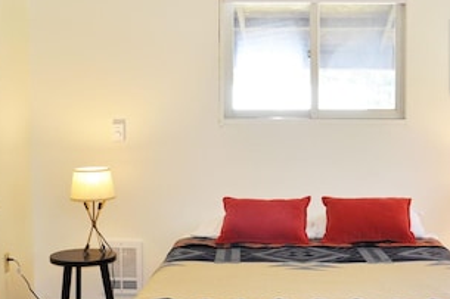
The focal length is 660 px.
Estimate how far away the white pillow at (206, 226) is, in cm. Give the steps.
Opposite edges: (190, 232), (220, 231)
Actual size ≈ 17.8 cm
Apparent size = √((220 − 190)² + (232 − 231)²) = 30 px
Depth = focal length × actual size / apparent size = 660 × 17.8 / 30 = 391.6 cm
